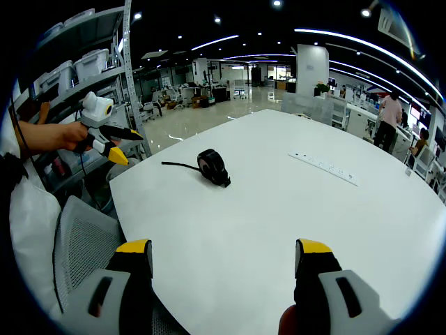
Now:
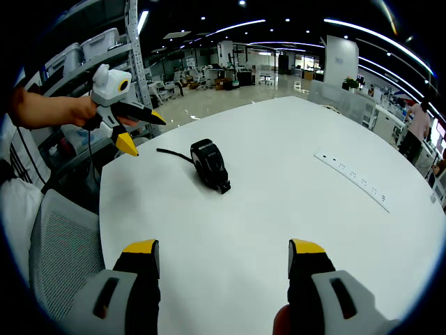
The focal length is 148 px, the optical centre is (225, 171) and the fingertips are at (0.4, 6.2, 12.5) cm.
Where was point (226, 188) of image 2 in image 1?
[227, 182]
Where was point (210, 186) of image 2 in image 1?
[216, 183]
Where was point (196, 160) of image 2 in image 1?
[203, 165]
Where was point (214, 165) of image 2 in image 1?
[219, 166]
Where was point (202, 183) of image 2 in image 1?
[209, 182]
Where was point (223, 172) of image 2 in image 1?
[224, 172]
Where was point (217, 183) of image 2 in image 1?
[221, 180]
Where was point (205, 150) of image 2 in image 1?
[211, 156]
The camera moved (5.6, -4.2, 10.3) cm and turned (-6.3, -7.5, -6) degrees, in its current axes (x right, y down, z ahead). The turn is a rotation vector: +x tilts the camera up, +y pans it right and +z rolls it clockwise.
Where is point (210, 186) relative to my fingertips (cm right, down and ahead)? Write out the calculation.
Same point in image 1: (216, 183)
Lens distortion: small
With the camera's turn undone = (216, 183) rotated by (6.3, 7.5, 6) degrees = (235, 167)
Shift in x = 235 - 210 = 25 px
Pixels from centre = 235 - 225 = 10 px
Depth = (focal length * move right - pixels from centre * move ahead) / shift = (148 * 5.6 - 10 * 10.3) / 25 = (828.8 - 103) / 25 = 725.8 / 25 = 29.0 cm
Right of the camera = (x - centre x) * depth / focal length = (210 - 225) * 29.0 / 148 = -2.9 cm
Down from the camera = (y - centre y) * depth / focal length = (186 - 171) * 29.0 / 148 = 2.9 cm
From the fingertips = (right, down, depth) - fingertips = (-2.9, 2.9, 29.0) - (0.4, 6.2, 12.5) = (-3.3, -3.3, 16.5) cm
Would closing now pinch that exact spot? no
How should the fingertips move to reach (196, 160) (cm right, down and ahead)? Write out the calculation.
Same point in image 1: (203, 165)
Lens distortion: small
With the camera's turn undone = (203, 165) rotated by (6.3, 7.5, 6) degrees = (224, 147)
Shift in x = 224 - 196 = 28 px
Pixels from centre = 224 - 225 = -1 px
Depth = (focal length * move right - pixels from centre * move ahead) / shift = (148 * 5.6 - (-1) * 10.3) / 28 = (828.8 - (-10.3)) / 28 = 839.1 / 28 = 30.0 cm
Right of the camera: about -6.1 cm
Down from the camera: about -2.4 cm
From the fingertips = (right, down, depth) - fingertips = (-6.1, -2.4, 30.0) - (0.4, 6.2, 12.5) = (-6.5, -8.6, 17.5) cm
Would closing now pinch that exact spot? no
